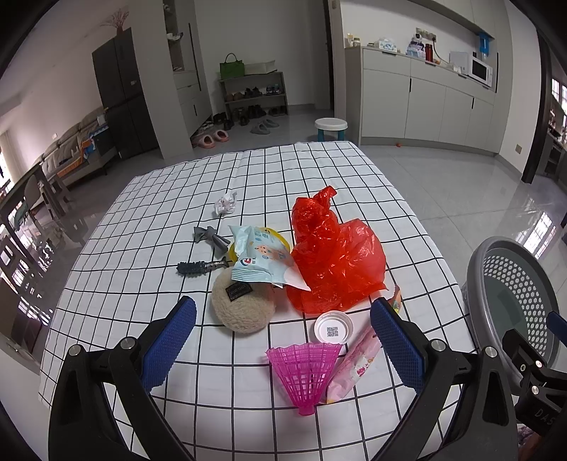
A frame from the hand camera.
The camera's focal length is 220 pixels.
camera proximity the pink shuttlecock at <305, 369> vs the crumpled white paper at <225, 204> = The pink shuttlecock.
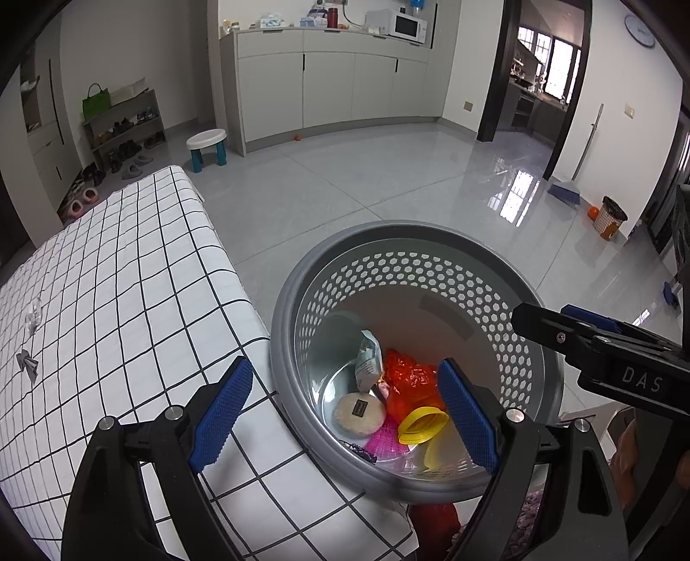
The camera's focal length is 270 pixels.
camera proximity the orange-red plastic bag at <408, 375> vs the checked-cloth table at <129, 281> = The checked-cloth table.
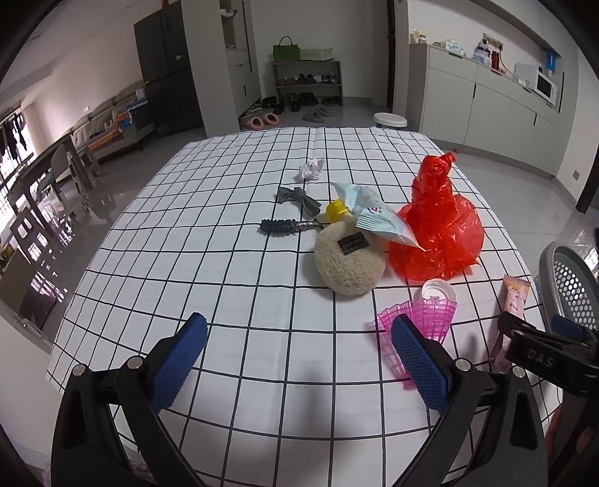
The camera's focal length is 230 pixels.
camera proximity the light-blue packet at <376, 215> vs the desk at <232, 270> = The light-blue packet.
